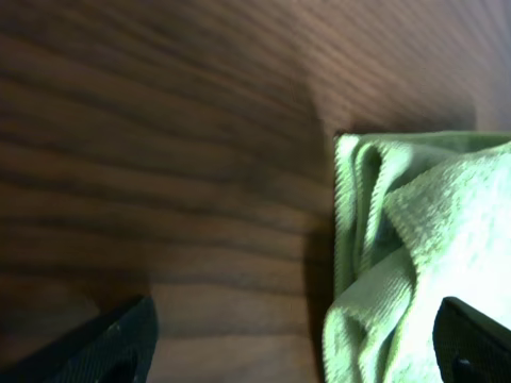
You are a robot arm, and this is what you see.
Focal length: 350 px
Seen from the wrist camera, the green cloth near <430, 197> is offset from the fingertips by 0.05 meters right.
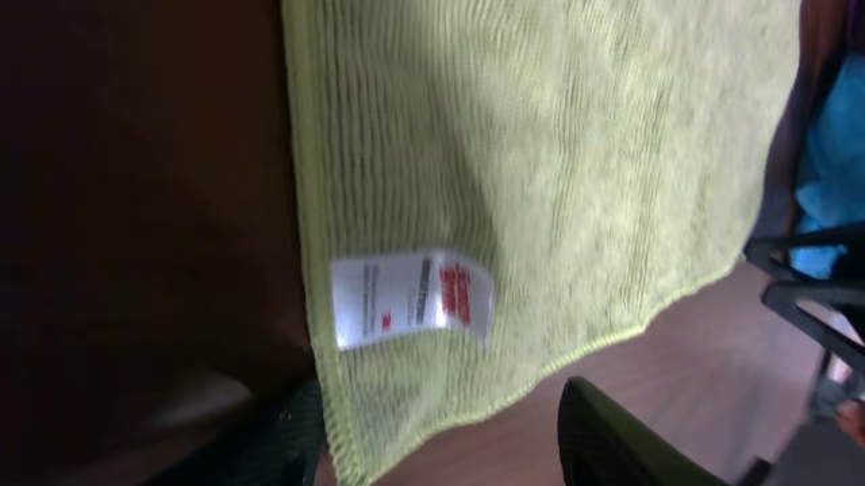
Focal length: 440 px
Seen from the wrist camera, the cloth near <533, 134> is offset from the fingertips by 0.03 meters right.
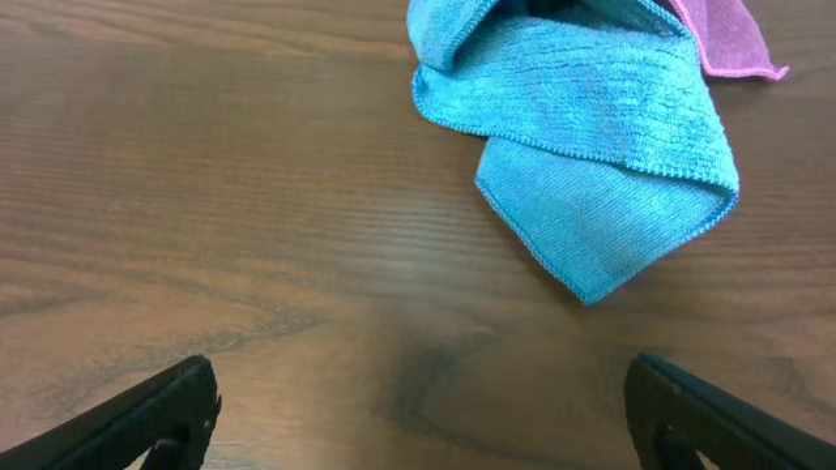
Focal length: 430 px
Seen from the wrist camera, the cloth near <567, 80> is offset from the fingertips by 0.07 meters right.
